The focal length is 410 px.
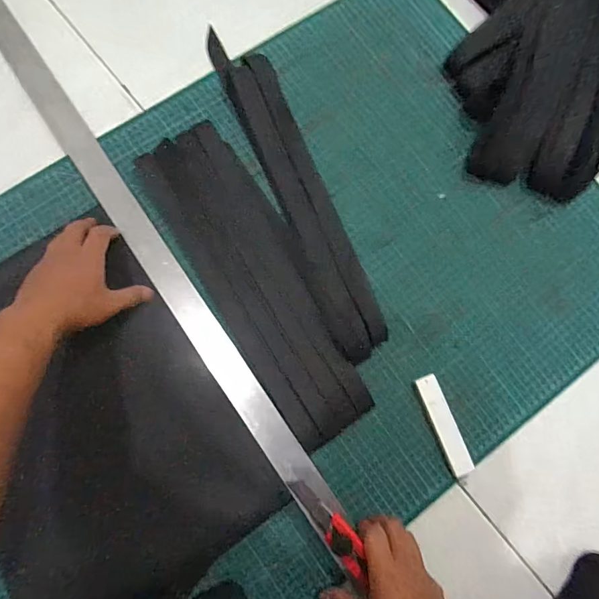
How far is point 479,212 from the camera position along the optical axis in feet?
1.756

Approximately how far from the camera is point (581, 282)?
53.0 cm

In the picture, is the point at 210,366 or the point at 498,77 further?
the point at 498,77

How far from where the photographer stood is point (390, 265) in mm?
513

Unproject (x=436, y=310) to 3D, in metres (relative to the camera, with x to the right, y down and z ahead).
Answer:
(0.172, 0.013, 0.515)

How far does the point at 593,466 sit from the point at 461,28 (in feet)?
1.945

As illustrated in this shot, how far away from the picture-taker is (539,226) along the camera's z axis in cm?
53.7

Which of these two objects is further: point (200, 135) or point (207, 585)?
point (200, 135)

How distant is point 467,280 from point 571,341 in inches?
5.85

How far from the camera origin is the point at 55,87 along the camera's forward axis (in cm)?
52.0

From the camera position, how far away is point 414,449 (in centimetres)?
48.6

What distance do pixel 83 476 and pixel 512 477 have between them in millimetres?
503

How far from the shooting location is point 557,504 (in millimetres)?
497

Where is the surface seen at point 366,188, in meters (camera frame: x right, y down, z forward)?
(0.087, -0.144, 0.522)

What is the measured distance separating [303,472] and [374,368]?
142 millimetres

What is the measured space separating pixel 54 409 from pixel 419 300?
44.5 cm

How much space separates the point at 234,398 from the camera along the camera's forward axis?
1.548 ft

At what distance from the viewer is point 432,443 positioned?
19.20 inches

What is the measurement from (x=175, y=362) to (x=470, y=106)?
0.508m

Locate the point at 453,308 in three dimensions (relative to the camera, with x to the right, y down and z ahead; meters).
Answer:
(0.195, 0.011, 0.520)
